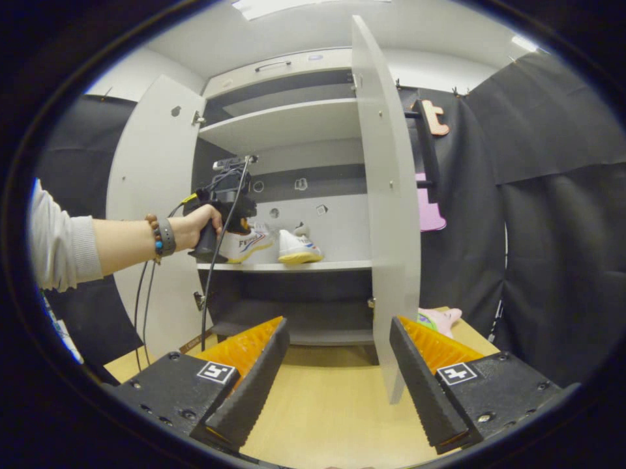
what is distance between the spot at pixel (310, 372) and the spot at pixel (235, 247)
Report lengths in centimeters. Answer in a sentence.
Answer: The distance is about 41.0 cm.
Answer this for the image: the spot at pixel (437, 385) closer to the camera than the spot at pixel (342, 224)?
Answer: yes
Looking at this photo, what's the depth of the spot at pixel (433, 306)? Report lengths in centimeters. Tell me briefly.
Answer: 86.7 cm, roughly.
Estimate, in the real 3D scene, the distance from the spot at pixel (334, 136) to the spot at pixel (342, 224). Report lengths in centimeters. Answer in a sentence.
Answer: It's about 35.4 cm.
How far from the camera would you say the spot at pixel (235, 247) is? Report lengths in centimeters. Answer in a sentence.
Answer: The camera is 46.2 cm from the spot at pixel (235, 247).
How far is it from the spot at pixel (433, 306) over to the spot at pixel (420, 311)? Report lengths in centimeters. Answer in a sentence.
Answer: They're about 33.5 cm apart.
Given the spot at pixel (420, 311) and the spot at pixel (310, 372), return the one farther from the camera. Answer in a sentence.
Answer: The spot at pixel (420, 311) is further away.
